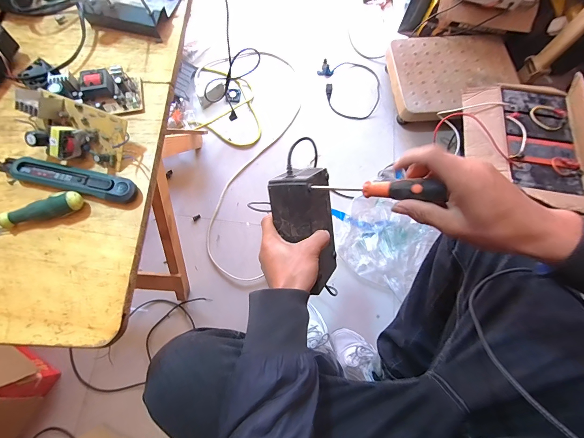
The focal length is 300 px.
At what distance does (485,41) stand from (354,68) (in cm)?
43.4

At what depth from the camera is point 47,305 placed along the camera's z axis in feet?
0.98

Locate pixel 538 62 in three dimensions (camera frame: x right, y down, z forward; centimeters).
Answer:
(80.1, -50.8, 98.8)

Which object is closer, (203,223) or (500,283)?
(500,283)

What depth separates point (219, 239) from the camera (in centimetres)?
88.4

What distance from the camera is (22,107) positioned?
0.31m

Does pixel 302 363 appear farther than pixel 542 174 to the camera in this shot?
No

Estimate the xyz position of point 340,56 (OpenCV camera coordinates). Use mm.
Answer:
(180, -607, 1102)

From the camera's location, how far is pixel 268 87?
1.05 meters

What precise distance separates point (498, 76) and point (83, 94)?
46.65 inches

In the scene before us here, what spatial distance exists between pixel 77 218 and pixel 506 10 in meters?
1.29

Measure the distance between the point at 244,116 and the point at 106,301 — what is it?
830 mm

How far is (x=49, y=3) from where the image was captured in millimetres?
411

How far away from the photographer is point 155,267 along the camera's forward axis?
2.820ft

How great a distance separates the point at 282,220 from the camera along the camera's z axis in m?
0.43

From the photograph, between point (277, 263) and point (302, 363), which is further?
point (277, 263)

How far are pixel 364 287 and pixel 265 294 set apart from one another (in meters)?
0.56

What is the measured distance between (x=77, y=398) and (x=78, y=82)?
0.78 m

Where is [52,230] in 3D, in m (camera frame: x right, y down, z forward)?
(-0.272, 0.013, 0.324)

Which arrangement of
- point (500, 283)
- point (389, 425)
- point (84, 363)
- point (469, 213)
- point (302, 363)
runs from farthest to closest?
point (84, 363)
point (500, 283)
point (389, 425)
point (302, 363)
point (469, 213)

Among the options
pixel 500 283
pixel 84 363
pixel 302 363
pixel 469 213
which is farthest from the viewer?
pixel 84 363

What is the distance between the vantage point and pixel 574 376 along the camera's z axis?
38.0 centimetres

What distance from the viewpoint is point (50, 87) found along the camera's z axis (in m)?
0.34
